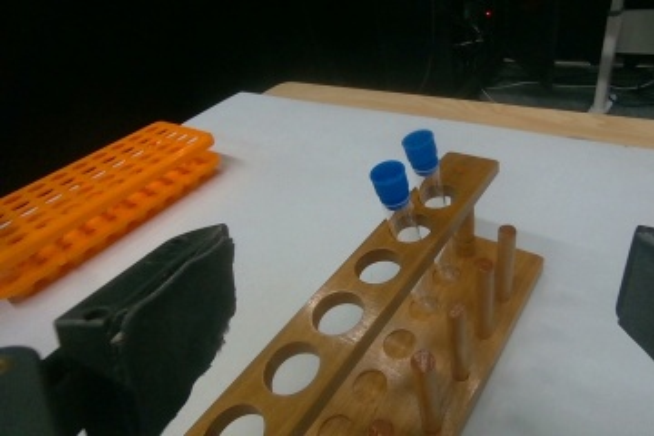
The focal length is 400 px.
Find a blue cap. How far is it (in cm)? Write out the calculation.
Location: (418, 142)
Opposite edges: (414, 131), (432, 173)
Size in pixels = sqrt((432 - 414)**2 + (173 - 131)**2) = 46 px
Actual size ~ 2.3 cm
Depth = focal length * actual size / size in pixels = 400 * 2.3 / 46 = 20.0 cm
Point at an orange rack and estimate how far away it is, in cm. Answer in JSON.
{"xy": [68, 213], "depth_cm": 36.0}
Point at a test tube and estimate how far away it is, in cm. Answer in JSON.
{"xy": [389, 173], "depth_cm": 17.7}
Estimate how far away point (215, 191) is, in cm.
44.0
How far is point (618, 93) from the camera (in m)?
1.713
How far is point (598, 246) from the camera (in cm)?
28.5
